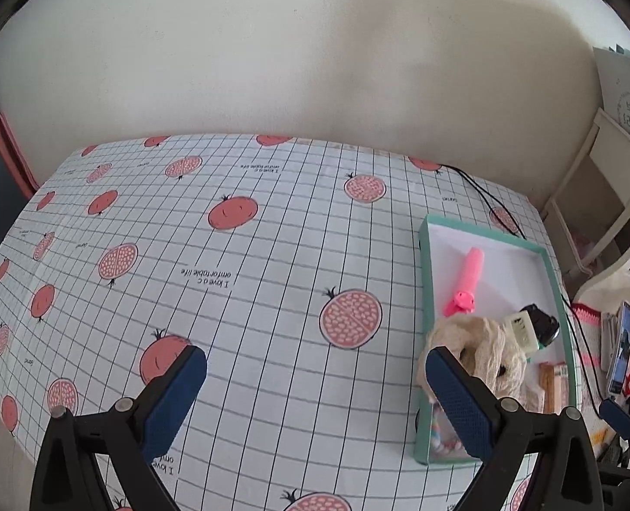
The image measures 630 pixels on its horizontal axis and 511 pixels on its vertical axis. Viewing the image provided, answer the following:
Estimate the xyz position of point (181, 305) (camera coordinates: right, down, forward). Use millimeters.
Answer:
(-150, 54, 270)

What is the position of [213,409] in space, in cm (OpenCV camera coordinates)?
(-9.5, 14.3, 20.7)

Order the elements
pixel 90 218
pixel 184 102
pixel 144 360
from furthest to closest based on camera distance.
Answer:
pixel 184 102, pixel 90 218, pixel 144 360

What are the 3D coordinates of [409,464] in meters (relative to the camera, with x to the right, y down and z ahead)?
(0.090, 0.192, 0.180)

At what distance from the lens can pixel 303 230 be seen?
33.9 cm

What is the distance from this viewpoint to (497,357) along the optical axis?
0.556 ft

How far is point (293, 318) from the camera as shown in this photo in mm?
268

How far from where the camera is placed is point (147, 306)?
0.871 ft

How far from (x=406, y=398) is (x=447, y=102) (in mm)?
486

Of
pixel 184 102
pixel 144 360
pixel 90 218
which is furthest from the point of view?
pixel 184 102

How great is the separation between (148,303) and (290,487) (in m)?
0.25

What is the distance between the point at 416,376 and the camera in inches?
9.17

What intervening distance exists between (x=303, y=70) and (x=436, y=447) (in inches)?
23.04

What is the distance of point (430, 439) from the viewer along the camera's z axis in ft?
0.56

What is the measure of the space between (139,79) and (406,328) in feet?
2.44

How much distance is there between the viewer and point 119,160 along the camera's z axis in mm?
460

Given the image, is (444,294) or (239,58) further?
(239,58)

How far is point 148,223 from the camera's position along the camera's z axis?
34.3 cm

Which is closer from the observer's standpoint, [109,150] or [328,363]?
[328,363]

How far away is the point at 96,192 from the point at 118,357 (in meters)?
0.37

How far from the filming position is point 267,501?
15.6 cm

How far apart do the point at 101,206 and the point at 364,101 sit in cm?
52.7

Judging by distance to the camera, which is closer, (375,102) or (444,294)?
(444,294)
